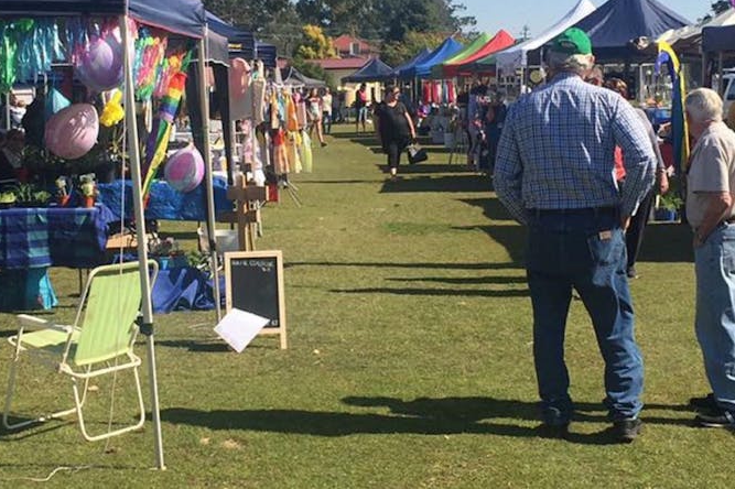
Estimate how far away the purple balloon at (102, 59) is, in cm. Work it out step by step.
Endpoints: (101, 35), (101, 92)
Actual size ≈ 33.8 cm
Apparent size = 92 − 35 = 57 px
Focal length ≈ 1020 px
Depth = focal length × actual size ÷ apparent size = 1020 × 33.8 ÷ 57 = 604.8 cm
